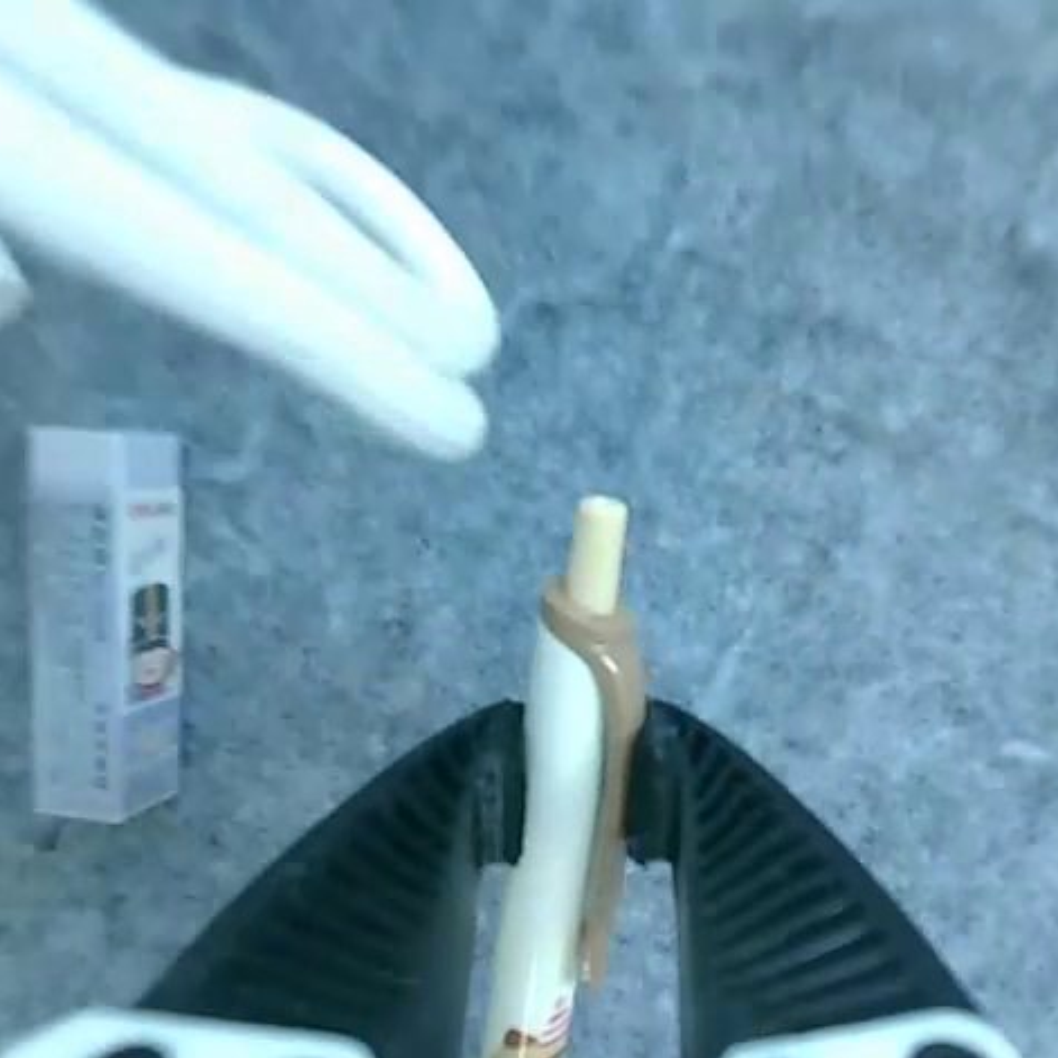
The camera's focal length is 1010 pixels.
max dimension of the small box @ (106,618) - 6.0 cm
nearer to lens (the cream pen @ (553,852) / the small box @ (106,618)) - the cream pen
